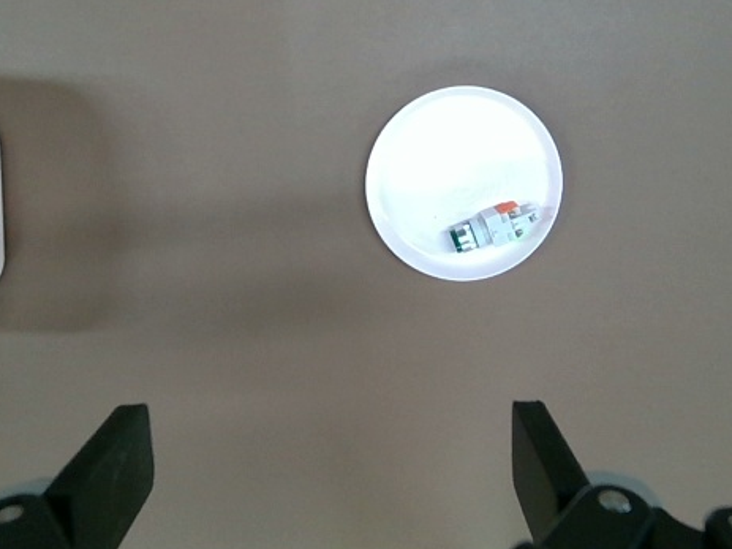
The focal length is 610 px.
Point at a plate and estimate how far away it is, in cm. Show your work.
Position in the image: (465, 151)
Endpoints: (366, 184), (562, 184)
Size in the image = 562 - 366 = 196 px
Physical size ≈ 18.7 cm
Distance from the camera = focal length × physical size / size in the image = 610 × 18.7 / 196 = 58.2 cm
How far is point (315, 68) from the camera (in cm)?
58.5
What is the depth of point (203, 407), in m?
0.634
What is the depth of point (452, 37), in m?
0.578
